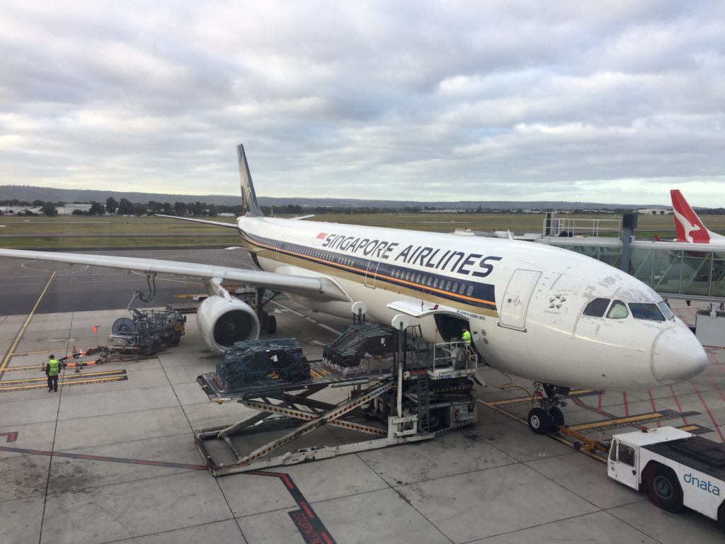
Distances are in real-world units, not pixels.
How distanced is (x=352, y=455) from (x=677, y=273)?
14636mm

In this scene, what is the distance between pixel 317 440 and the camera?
13414 mm

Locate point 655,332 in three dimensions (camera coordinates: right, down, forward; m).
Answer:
(5.57, 1.15, 10.83)

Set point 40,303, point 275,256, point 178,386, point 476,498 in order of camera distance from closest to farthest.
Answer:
point 476,498 → point 178,386 → point 275,256 → point 40,303

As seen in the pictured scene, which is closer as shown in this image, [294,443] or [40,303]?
[294,443]

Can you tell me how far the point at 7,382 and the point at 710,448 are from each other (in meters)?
18.8

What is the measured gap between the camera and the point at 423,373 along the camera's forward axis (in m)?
13.1

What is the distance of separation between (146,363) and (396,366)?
10975 millimetres

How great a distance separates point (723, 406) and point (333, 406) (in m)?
11.3

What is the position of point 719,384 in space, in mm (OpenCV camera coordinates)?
(11585, 3663, 18453)

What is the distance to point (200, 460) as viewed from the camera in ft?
40.1

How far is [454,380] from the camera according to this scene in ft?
45.4

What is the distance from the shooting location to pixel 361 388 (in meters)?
15.6

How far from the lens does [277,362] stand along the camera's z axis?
40.1ft

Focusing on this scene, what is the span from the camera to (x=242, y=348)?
12703 millimetres

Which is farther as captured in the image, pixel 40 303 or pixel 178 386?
pixel 40 303

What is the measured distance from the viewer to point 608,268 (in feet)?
41.3

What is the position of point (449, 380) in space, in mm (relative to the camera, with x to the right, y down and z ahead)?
(2123, 2639, 13812)

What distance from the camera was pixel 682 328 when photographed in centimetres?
1114

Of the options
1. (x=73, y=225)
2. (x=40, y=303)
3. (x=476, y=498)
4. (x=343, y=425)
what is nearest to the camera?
(x=476, y=498)

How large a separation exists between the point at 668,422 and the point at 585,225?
65590mm

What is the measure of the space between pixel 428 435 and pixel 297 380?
343 centimetres

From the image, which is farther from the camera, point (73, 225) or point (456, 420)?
point (73, 225)
